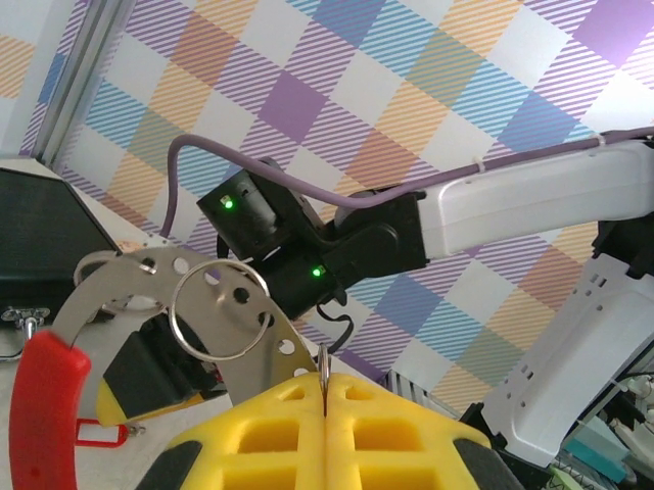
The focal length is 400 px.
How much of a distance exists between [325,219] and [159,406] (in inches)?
18.36

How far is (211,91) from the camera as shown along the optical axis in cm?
67.8

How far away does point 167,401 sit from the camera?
0.271m

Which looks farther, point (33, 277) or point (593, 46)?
point (593, 46)

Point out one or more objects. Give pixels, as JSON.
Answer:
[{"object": "round wire ring", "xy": [219, 306]}]

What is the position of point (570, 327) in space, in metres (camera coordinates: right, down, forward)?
(0.221, 0.072, 0.353)

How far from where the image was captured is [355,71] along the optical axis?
0.643 m

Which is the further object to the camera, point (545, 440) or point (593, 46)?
point (593, 46)

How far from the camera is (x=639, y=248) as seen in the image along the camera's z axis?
32.1cm

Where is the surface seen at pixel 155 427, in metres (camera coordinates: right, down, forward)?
(-0.147, 0.161, 0.354)

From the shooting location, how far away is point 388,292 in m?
0.711

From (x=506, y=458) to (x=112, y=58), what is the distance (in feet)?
2.643

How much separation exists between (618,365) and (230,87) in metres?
0.643

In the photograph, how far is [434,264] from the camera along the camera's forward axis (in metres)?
0.693

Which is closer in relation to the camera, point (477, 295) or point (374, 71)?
point (374, 71)

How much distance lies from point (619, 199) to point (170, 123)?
2.155 ft

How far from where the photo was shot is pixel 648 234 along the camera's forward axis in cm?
31.3

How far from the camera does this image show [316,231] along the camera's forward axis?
0.308 m
